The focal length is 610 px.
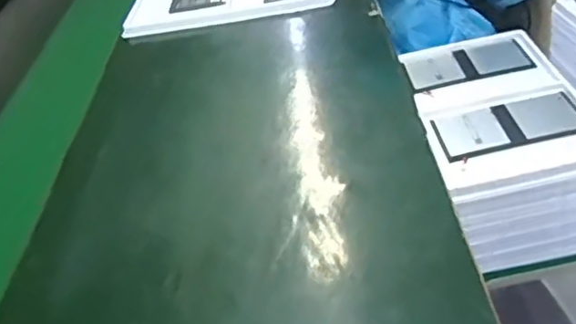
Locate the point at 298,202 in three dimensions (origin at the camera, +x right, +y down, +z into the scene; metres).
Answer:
(0.010, 0.036, 0.554)

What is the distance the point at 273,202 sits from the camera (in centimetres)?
56.8

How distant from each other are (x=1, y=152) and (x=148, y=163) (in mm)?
231

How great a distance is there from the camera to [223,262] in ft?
1.70

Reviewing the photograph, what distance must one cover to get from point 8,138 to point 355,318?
541mm

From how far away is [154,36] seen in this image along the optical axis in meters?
0.92

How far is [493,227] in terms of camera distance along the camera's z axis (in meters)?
0.69

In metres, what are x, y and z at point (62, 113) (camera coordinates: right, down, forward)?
(-0.325, -0.071, 0.907)

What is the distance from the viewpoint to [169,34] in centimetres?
91.0

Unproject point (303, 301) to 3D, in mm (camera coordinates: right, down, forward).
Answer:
(13, 107, 475)

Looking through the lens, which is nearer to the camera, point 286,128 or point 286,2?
point 286,128

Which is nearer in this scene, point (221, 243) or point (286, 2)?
point (221, 243)

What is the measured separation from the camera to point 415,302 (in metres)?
0.45

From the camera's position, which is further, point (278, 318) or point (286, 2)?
point (286, 2)

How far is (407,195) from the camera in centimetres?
54.0

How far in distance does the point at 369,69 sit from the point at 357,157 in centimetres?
16.0

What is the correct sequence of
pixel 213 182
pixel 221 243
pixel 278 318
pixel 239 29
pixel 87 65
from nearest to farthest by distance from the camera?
pixel 278 318 → pixel 221 243 → pixel 213 182 → pixel 239 29 → pixel 87 65

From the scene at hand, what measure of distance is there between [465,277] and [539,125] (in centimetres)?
34.0

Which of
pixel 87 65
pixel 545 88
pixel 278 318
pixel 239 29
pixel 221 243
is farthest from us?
pixel 87 65

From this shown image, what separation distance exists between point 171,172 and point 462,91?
16.37 inches

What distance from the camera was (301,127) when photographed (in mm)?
647

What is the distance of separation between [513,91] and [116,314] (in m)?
0.57

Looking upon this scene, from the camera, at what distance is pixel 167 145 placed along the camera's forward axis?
65.6 centimetres
